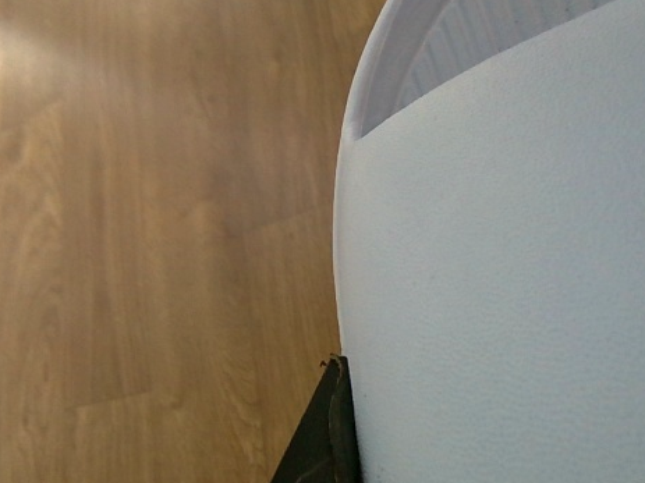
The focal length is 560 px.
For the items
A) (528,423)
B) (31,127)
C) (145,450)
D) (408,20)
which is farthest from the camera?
(31,127)

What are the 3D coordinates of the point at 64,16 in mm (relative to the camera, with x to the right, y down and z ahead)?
(-360, -315, 768)

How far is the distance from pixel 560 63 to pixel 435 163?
19 mm

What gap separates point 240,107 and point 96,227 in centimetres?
22.0

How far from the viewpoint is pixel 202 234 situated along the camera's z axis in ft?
1.82

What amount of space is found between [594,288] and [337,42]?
508mm

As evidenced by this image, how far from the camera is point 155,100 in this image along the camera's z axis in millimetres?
634

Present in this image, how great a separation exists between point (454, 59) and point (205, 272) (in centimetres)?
45.8

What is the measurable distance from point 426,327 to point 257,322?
17.31 inches

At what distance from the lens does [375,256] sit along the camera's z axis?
0.08 m

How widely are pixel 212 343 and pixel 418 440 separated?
1.524 feet

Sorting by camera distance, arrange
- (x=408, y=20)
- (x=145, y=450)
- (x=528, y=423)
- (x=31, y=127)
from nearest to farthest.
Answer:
(x=528, y=423), (x=408, y=20), (x=145, y=450), (x=31, y=127)

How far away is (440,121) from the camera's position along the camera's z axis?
0.248 feet

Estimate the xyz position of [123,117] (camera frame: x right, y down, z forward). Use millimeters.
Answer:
(-236, -147, 654)

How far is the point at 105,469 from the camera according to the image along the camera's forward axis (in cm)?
53.6

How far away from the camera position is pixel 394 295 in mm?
74

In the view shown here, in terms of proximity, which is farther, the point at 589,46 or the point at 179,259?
the point at 179,259

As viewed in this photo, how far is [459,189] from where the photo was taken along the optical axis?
0.07 metres

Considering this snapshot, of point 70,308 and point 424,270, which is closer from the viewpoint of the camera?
point 424,270

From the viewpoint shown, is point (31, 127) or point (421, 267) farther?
point (31, 127)

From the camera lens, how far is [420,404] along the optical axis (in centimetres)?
6.9

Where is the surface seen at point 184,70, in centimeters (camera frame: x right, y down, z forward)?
(-15.5, -19.2, 62.3)

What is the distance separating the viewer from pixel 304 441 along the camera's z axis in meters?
0.07
